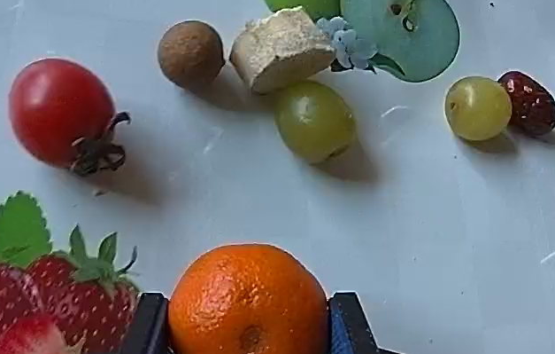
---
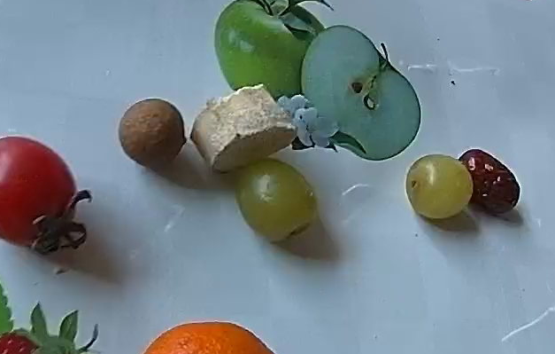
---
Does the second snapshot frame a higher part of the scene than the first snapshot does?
Yes

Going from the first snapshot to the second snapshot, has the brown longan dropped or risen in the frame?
Dropped

